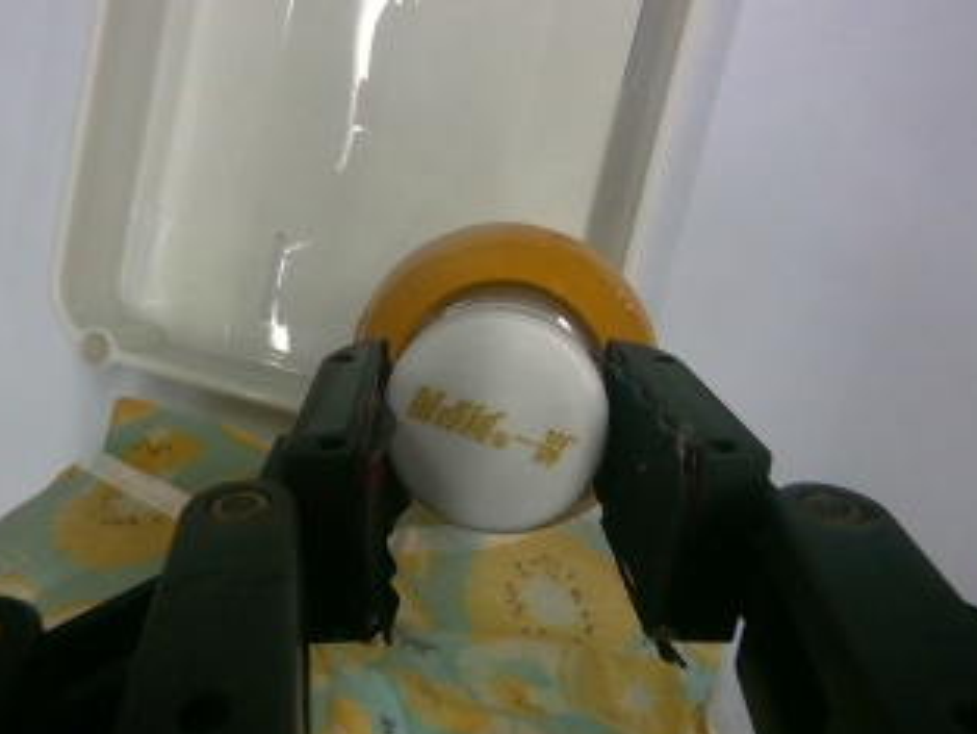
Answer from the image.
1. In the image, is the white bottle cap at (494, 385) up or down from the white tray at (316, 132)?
down
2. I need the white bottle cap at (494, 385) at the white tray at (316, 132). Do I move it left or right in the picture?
left
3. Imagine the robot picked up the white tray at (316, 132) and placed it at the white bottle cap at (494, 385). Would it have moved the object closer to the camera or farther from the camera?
closer
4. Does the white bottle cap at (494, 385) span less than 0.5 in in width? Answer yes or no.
No
